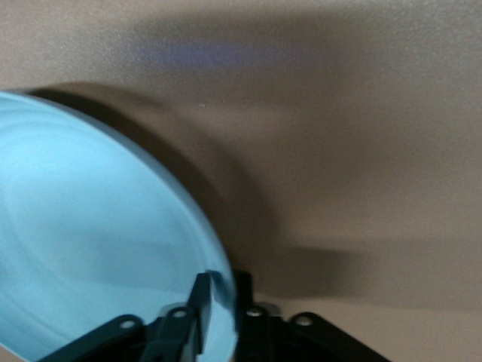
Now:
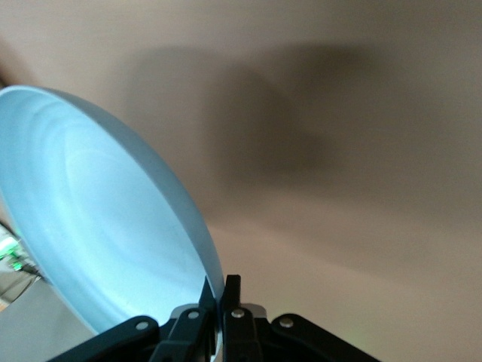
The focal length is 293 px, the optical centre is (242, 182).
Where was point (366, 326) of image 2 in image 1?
out of view
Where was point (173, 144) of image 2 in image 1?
out of view
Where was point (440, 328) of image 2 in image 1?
out of view
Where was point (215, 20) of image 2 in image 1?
out of view
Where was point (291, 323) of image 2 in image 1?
on the gripper
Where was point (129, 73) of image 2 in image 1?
out of view
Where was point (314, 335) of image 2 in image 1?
on the gripper
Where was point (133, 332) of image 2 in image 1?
on the gripper
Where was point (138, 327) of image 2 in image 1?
on the gripper
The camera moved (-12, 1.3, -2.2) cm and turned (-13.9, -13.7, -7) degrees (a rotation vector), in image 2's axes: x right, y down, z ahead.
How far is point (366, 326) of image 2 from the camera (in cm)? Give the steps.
Same point in image 1: out of view, so can't triangulate
Depth ≈ 33.3 cm
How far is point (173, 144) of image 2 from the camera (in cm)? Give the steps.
Same point in image 1: out of view, so can't triangulate
Depth ≈ 30.4 cm
